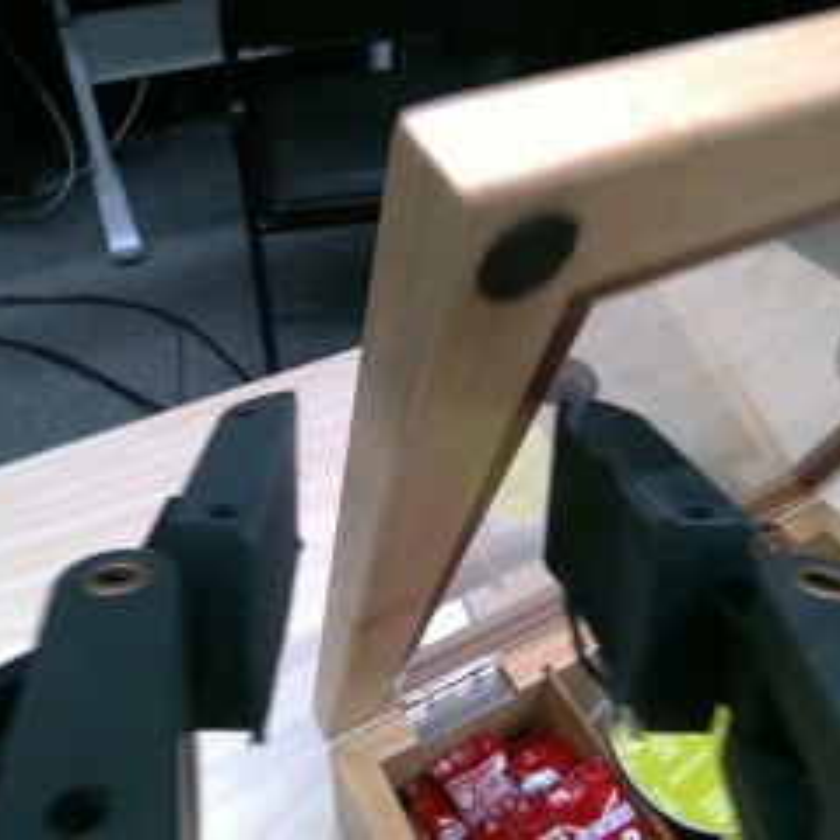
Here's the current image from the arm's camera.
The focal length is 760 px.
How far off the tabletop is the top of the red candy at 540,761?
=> approximately 0.063 meters
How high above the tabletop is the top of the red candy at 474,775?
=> approximately 0.060 meters
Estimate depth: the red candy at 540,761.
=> approximately 0.257 meters
